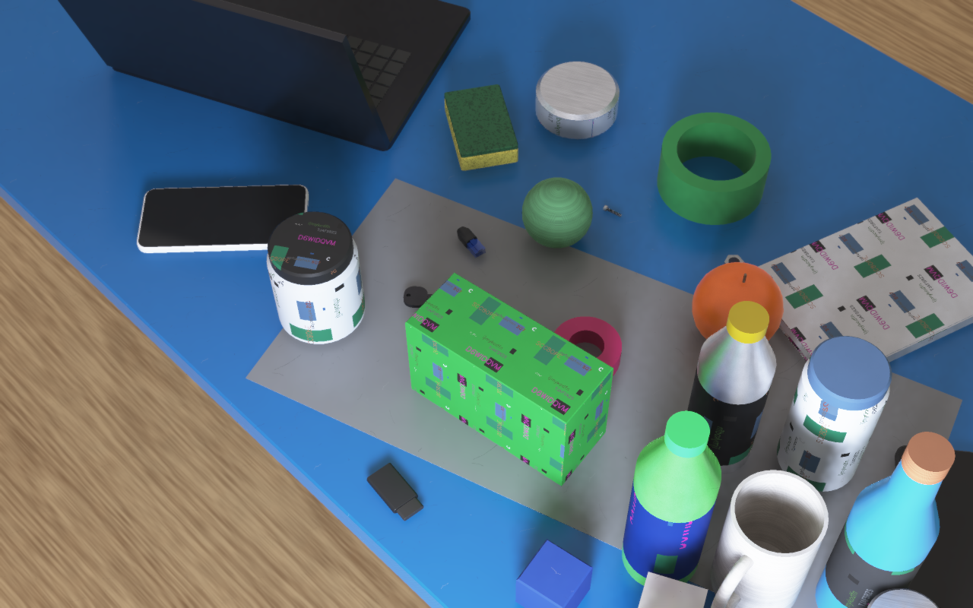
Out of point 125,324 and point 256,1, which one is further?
point 125,324

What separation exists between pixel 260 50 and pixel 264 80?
2.57 inches

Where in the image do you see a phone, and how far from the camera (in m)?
[216, 217], 1.262 m

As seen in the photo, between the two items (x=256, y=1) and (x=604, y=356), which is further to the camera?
(x=256, y=1)

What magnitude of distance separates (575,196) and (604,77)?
0.192m

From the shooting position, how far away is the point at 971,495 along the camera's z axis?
107.5 cm

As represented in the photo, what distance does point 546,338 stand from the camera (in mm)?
1059

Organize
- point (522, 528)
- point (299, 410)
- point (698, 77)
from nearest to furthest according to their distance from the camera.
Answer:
point (522, 528) < point (299, 410) < point (698, 77)

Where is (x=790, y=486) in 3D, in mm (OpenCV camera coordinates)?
(228, 136, 977)

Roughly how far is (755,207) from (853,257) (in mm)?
108

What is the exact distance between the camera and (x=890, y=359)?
1161 millimetres

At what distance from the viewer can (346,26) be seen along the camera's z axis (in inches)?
55.83

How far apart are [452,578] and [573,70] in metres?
0.560

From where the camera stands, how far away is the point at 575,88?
1325 mm

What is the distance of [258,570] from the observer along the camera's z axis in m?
2.070

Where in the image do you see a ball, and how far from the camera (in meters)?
(557, 212), 1.195 meters

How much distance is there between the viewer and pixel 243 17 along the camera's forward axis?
1.153m

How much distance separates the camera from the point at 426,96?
137.0 cm

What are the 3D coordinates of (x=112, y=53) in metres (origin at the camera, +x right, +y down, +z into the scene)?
(-0.388, -0.260, 1.352)
